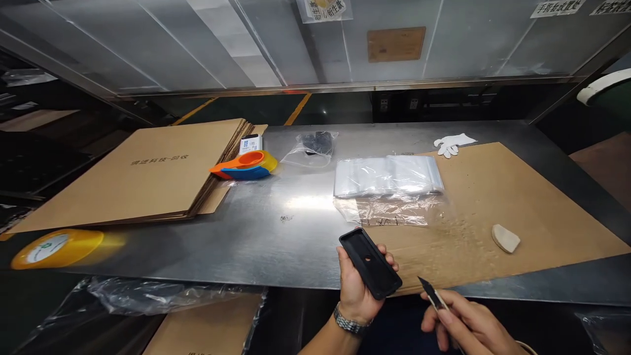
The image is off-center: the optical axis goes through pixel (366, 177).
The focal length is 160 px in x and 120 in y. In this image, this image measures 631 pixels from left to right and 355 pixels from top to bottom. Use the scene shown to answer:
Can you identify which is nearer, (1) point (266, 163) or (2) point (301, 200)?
(2) point (301, 200)

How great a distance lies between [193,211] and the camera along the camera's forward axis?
0.43 m

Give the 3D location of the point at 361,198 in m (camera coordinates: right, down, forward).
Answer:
(-0.015, 0.079, 0.435)

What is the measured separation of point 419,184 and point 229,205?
55.8 cm

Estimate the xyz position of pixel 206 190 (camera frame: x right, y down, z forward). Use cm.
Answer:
(-49.1, 5.4, 48.1)

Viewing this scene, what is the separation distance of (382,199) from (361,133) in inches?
14.68

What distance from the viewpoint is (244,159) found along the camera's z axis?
50.7 cm

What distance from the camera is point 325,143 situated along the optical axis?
53.0cm

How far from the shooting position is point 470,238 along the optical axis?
365 mm

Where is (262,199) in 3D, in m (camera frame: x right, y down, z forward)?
(-0.310, 0.089, 0.467)

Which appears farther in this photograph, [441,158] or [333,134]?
[333,134]

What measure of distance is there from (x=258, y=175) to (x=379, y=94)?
0.72 metres

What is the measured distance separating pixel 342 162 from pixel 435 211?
331 millimetres

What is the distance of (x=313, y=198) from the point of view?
457 millimetres

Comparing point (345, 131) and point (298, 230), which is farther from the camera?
point (345, 131)

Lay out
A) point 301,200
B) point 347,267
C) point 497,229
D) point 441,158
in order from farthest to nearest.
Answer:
1. point 441,158
2. point 301,200
3. point 497,229
4. point 347,267

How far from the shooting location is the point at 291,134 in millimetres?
659

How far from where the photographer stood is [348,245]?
27.1 centimetres

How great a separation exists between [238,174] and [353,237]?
0.47 m

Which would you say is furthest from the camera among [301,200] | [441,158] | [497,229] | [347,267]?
[441,158]

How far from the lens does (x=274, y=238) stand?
39.5 cm

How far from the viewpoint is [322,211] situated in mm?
427

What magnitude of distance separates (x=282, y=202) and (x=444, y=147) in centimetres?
57.2
